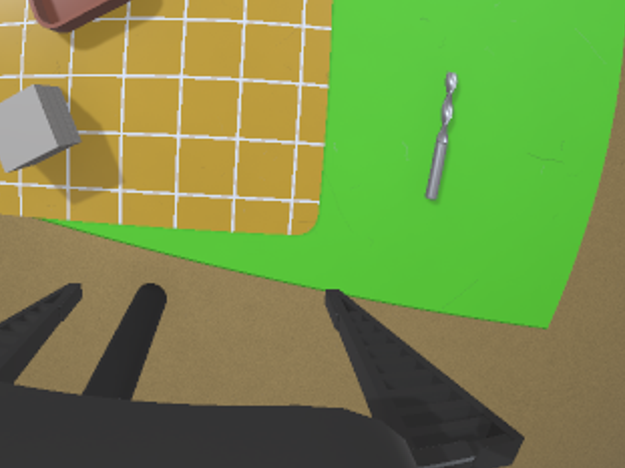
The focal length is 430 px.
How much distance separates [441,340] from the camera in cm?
135.3

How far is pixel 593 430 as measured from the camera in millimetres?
1725

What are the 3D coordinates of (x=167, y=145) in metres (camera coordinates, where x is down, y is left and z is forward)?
(-0.050, 0.082, 0.233)

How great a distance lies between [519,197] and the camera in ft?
0.929

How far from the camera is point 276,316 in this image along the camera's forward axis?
122.6 cm

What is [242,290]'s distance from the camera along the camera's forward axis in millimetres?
1187

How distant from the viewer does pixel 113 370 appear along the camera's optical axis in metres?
0.722

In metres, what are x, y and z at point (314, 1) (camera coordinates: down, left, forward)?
(-0.133, -0.005, 0.224)

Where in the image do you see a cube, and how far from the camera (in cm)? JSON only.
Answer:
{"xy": [31, 127], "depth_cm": 18.2}

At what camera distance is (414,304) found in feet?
0.952

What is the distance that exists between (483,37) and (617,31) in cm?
14.5

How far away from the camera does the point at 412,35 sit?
24.0cm
